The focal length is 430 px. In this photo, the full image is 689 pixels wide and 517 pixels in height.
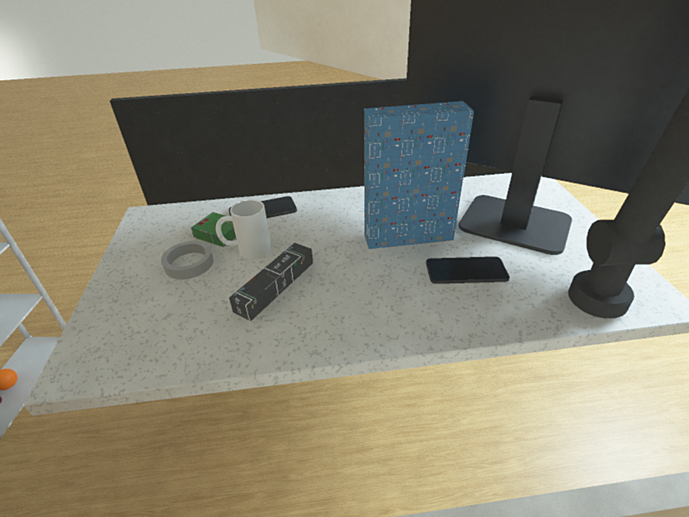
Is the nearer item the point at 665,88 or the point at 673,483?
the point at 673,483

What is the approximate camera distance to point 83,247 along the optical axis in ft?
6.646

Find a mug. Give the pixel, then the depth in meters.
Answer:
(248, 229), 0.837 meters

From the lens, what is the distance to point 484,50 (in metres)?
0.790

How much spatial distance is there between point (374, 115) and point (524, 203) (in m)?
0.381

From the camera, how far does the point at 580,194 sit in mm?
2275

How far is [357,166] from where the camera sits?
1.241m

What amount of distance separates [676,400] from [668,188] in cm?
106.7

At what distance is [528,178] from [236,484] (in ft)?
3.440

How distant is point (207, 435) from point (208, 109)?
91.8 cm

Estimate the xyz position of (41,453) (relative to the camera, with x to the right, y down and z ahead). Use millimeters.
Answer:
(-871, 561, 1223)

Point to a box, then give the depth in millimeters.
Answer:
[414,171], 800 millimeters

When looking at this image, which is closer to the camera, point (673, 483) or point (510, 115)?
point (673, 483)

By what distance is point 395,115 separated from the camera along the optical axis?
0.737 m

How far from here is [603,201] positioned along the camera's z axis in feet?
7.261

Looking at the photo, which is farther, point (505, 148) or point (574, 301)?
point (505, 148)

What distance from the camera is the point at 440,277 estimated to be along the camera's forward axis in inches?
31.77

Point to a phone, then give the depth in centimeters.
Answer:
(467, 270), 82.2 centimeters

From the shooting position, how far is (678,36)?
64.8cm

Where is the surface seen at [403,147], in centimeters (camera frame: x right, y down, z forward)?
(10.6, -20.0, 76.8)
